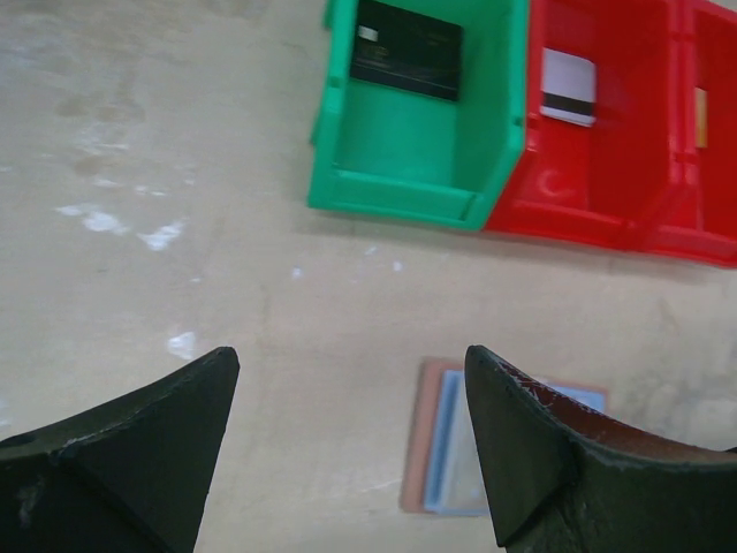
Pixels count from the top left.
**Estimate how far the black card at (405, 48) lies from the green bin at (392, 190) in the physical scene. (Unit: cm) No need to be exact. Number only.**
13

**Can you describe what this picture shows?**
Two dark gripper fingers reach over a worn, pale surface with green and red plastic bins holding flat card-like items, and a flat layered rectangular item lies partly behind the right finger.

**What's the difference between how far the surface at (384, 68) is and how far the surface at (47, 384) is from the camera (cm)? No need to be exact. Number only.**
7

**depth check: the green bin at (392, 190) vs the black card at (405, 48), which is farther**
black card

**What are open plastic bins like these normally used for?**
They are normally used for storing and sorting small items.

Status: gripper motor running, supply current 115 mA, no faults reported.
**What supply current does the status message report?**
115 mA

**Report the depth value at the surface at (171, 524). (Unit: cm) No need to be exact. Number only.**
10

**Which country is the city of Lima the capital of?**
Lima is the capital of Peru.

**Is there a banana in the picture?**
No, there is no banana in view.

